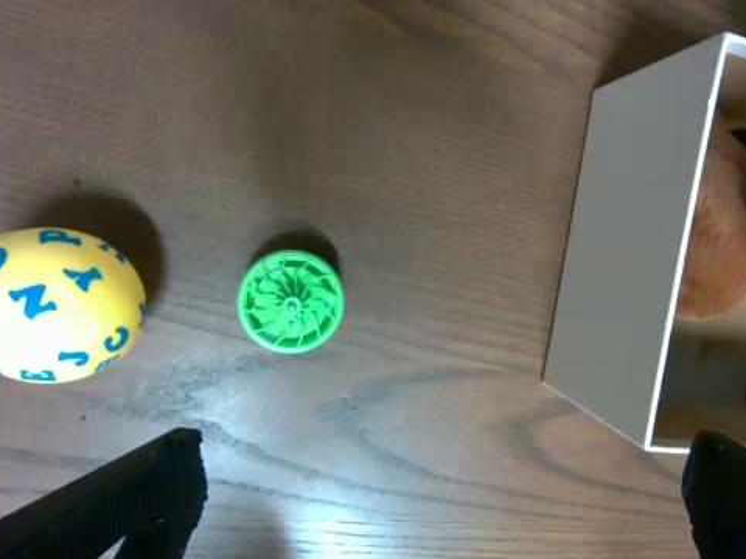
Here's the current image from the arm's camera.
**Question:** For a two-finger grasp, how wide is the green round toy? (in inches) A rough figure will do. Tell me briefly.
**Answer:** The green round toy measures 2 in across.

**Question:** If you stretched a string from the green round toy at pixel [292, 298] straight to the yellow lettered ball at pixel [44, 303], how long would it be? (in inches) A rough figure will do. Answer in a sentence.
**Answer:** The direct distance between the green round toy and the yellow lettered ball works out to 4 in.

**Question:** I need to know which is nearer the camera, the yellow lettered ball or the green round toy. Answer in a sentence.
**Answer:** Of the yellow lettered ball and the green round toy, the shallower in depth is the yellow lettered ball.

